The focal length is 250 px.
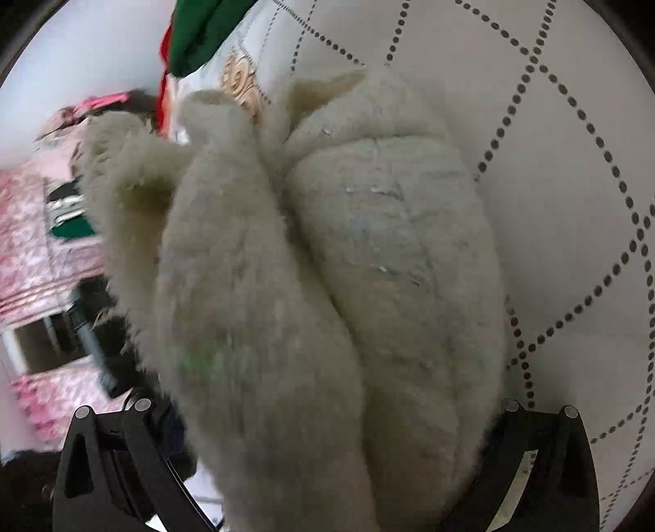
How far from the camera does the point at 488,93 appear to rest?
0.04m

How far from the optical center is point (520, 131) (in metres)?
0.04

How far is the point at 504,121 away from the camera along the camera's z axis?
0.147ft

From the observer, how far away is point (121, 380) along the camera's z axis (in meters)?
0.26
